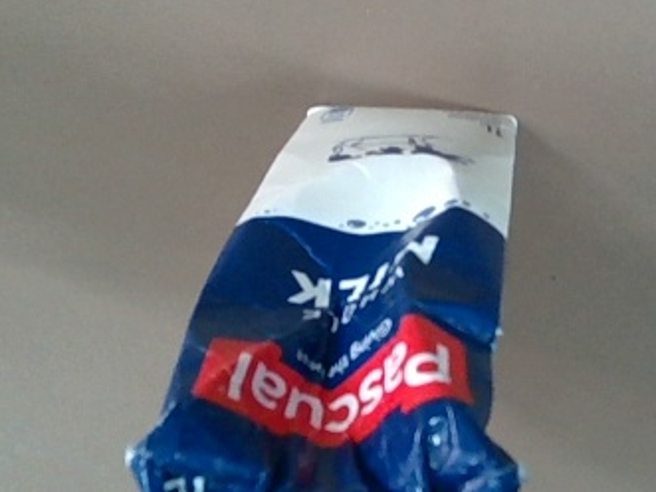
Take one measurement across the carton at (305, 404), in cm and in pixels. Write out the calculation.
Actual size ≈ 5.1 cm
Edges: (163, 404), (492, 404)
Apparent size = 492 - 163 = 329 px
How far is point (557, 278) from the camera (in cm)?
29.6
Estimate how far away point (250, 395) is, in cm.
12.4
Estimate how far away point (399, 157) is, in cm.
19.3
